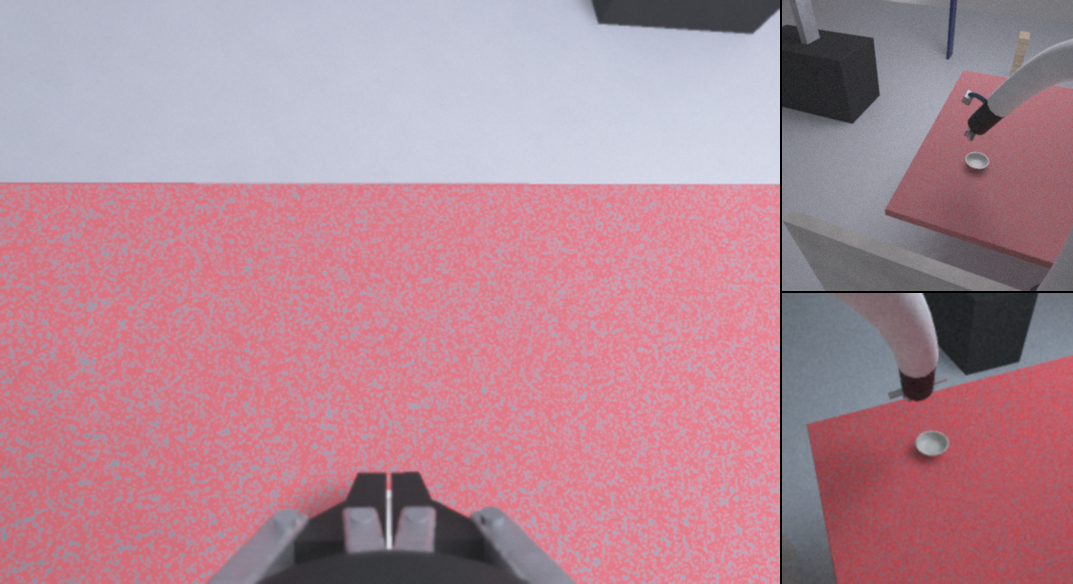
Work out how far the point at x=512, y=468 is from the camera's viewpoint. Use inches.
10.2 in.
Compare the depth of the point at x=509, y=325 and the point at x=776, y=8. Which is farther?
The point at x=776, y=8.
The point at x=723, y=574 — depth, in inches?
10.2 in.
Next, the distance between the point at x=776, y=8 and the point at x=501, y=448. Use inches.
64.6 in.
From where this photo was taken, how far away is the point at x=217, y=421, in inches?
9.6 in.
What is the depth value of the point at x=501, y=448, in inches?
10.3 in.
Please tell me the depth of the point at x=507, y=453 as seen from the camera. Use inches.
10.3 in.
